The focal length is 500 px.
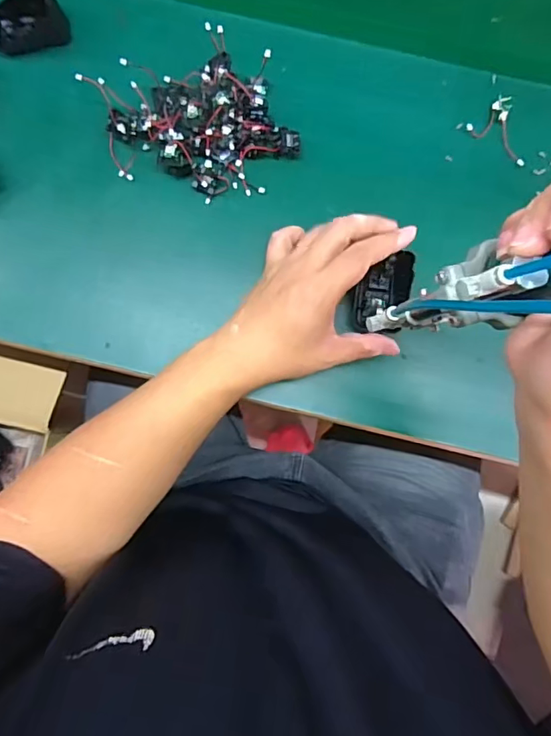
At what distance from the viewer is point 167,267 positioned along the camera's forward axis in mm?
446

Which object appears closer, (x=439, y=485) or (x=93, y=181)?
(x=93, y=181)

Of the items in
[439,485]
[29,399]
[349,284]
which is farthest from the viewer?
[29,399]

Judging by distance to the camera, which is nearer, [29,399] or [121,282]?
[121,282]

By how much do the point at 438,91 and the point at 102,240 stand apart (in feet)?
1.11

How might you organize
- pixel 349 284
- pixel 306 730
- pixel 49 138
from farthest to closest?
pixel 49 138
pixel 349 284
pixel 306 730

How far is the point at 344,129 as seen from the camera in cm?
45.6

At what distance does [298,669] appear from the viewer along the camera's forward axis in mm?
283

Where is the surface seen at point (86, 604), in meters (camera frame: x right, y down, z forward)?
(-0.112, 0.138, 0.305)

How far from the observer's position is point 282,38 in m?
0.44

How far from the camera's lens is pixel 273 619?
12.64 inches

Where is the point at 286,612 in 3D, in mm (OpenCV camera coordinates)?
(6, 152, 329)

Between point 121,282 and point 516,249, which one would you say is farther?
point 121,282

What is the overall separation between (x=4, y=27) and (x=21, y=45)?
2.1 centimetres

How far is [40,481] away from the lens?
1.193 feet

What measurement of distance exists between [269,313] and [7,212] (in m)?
0.26

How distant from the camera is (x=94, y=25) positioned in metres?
0.44

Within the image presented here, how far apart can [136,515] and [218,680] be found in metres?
0.16

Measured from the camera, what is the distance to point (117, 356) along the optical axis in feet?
1.43

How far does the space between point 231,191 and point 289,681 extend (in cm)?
36.5

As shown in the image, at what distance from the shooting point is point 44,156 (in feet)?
1.44

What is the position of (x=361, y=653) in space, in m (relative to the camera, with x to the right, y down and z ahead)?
(0.048, 0.160, 0.301)

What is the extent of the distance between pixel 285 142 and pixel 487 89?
19.7cm
